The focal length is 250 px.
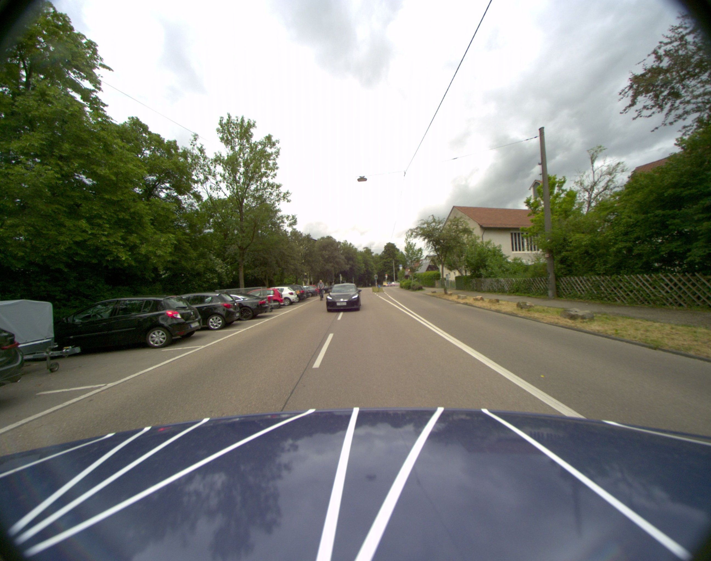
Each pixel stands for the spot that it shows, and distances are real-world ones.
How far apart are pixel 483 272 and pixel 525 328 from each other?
13.8 meters

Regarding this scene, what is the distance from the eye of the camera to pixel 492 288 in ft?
65.5

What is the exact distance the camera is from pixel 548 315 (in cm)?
927

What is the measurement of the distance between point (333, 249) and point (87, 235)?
34.7 meters

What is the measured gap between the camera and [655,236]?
329 inches

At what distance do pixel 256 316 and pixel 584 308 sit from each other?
14358 mm

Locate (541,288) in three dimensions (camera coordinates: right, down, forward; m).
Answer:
(10.56, 0.31, 14.30)

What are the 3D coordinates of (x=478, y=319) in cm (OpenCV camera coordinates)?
(492, 147, 1010)

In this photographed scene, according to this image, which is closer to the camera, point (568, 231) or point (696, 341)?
point (696, 341)

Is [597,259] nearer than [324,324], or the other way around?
[324,324]

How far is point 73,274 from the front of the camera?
13.0 m

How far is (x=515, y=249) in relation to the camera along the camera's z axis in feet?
142

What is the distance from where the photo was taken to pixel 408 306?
15.7m

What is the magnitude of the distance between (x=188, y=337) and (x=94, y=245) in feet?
34.8

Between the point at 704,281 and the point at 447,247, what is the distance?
13.4m

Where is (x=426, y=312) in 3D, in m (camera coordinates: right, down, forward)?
(3.52, 1.51, 12.62)

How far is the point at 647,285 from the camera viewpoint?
898cm

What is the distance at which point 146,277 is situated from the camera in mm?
17387

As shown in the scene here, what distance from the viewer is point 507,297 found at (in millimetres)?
16506

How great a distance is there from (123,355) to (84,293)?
10684mm

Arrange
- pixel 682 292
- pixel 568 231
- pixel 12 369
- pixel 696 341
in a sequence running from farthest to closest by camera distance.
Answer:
pixel 568 231, pixel 682 292, pixel 696 341, pixel 12 369

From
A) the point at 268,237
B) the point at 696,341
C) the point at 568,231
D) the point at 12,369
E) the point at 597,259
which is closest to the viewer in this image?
the point at 12,369

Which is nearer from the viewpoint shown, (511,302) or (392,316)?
(392,316)
